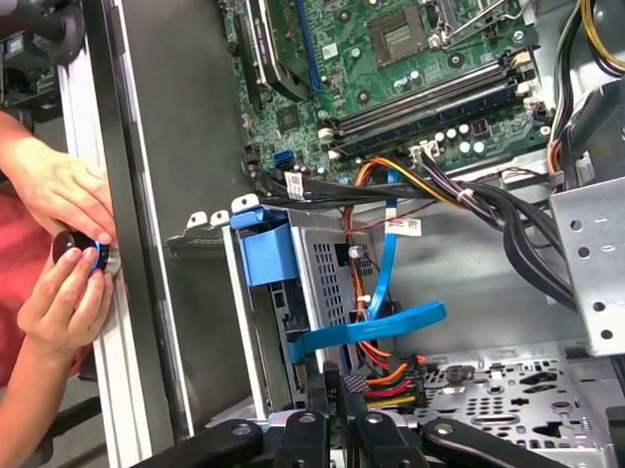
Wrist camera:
Operator: How far into the scene is the surface at [324, 342], counting from the camera?
Robot: 19.8 cm
Operator: I want to know how far the surface at [623, 215] is from the camera.
Robot: 13.9 cm
Operator: Tell me how far into the scene the surface at [456, 238] sits, measured from the camera.
Robot: 31.7 cm
Operator: Judging from the image, how far is the surface at [602, 209] from the surface at [456, 238]?
Robot: 17.6 cm
Operator: Estimate the true distance between the surface at [178, 399] and the surface at [623, 215].
Robot: 22.3 cm
Operator: what is distance between the surface at [324, 342] and the surface at [325, 30]
Robot: 28.0 cm
Operator: What is the depth value of the surface at [602, 209]?
Robot: 14.2 cm
